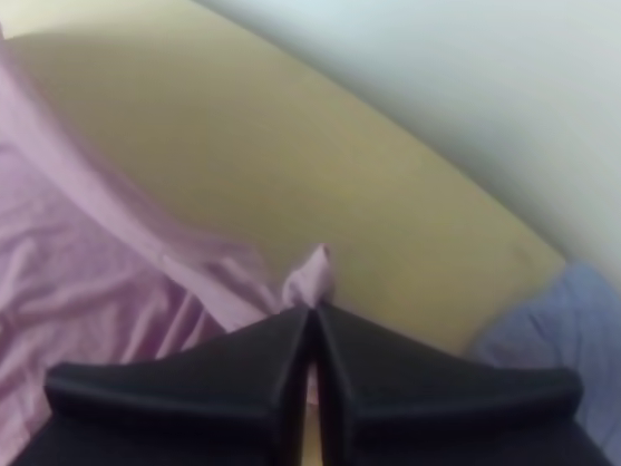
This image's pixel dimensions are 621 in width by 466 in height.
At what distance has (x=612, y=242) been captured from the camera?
1.492 feet

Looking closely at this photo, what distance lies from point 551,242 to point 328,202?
1.445ft

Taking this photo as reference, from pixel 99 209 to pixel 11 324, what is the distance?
0.100 m

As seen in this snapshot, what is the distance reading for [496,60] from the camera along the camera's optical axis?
0.419 meters

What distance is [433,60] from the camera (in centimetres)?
47.4

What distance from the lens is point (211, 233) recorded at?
0.255 metres

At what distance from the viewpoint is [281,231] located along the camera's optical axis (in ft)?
0.888

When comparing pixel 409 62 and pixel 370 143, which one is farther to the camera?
pixel 409 62

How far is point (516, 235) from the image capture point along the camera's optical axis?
33.1 cm

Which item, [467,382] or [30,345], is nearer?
[467,382]

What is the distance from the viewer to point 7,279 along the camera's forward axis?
0.195 m

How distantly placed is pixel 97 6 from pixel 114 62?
15.2cm

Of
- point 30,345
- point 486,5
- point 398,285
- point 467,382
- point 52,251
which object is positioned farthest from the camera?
point 486,5

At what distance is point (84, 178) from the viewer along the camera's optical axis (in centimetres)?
23.5

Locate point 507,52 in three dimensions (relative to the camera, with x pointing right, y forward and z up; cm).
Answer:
(25.2, 40.2, 22.7)

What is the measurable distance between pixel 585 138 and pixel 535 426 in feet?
1.688

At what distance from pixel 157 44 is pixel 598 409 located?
52.4 centimetres

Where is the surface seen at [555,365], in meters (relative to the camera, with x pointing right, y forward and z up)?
(0.172, 0.219, -0.096)

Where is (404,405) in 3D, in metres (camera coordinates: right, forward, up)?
(0.010, 0.037, -0.018)

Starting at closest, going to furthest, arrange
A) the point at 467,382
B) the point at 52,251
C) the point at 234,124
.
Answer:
1. the point at 467,382
2. the point at 52,251
3. the point at 234,124

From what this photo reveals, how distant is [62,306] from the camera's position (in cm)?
20.0

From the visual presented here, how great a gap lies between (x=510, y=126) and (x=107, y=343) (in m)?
0.523

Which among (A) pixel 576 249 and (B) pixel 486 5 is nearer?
(B) pixel 486 5
